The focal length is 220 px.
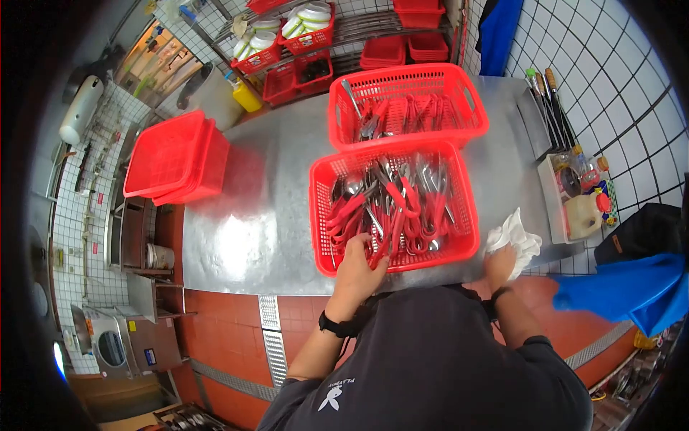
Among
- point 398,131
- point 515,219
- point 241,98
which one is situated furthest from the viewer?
point 241,98

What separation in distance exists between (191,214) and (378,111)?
997 millimetres

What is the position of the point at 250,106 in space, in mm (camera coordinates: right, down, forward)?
(-1201, -1222, 1870)

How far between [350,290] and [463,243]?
347mm

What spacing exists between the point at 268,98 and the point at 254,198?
1633 millimetres

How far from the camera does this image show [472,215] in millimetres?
516

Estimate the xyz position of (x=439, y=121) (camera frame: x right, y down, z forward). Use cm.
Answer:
(27.3, -36.1, 69.8)

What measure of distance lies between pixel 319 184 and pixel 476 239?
46.5 cm

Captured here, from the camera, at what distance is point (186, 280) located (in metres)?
0.82

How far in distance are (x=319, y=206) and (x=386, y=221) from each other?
19.5 cm

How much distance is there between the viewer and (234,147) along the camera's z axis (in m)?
0.85

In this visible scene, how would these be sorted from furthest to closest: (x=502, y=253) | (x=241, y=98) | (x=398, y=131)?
(x=241, y=98) > (x=398, y=131) > (x=502, y=253)

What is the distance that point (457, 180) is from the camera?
0.56 metres

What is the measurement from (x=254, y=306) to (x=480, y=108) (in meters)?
1.98

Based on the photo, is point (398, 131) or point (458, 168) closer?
point (458, 168)

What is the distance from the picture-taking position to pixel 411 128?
699 mm

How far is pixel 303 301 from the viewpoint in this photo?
57.65 inches

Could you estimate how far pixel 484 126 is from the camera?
21.09 inches

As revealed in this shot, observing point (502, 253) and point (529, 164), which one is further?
point (529, 164)

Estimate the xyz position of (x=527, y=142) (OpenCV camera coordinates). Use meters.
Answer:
(0.637, -0.312, 0.640)

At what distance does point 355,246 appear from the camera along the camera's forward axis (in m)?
0.41

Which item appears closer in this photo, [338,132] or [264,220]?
[338,132]

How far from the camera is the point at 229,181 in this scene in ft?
2.72
